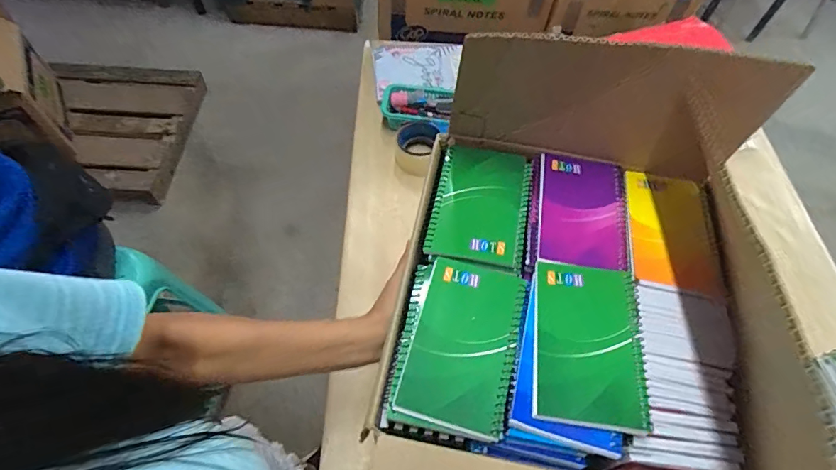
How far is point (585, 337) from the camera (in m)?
0.350
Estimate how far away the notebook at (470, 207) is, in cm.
42.2
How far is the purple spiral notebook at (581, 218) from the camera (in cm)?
43.3
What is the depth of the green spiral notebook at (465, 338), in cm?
35.9
